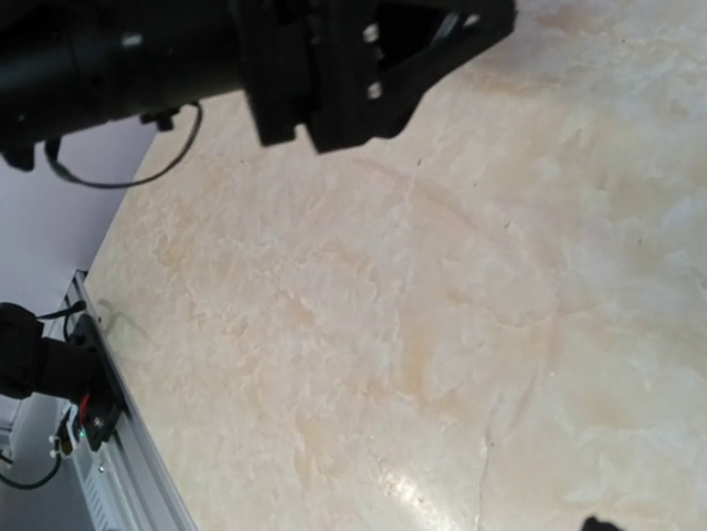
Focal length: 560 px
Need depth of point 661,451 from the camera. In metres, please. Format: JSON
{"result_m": 0.207}
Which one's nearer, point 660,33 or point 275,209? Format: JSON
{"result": "point 660,33"}
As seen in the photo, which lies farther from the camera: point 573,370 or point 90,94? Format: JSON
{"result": "point 573,370"}
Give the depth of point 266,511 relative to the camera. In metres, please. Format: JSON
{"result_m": 0.352}
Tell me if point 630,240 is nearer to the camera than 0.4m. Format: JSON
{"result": true}
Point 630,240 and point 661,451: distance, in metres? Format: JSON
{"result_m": 0.096}
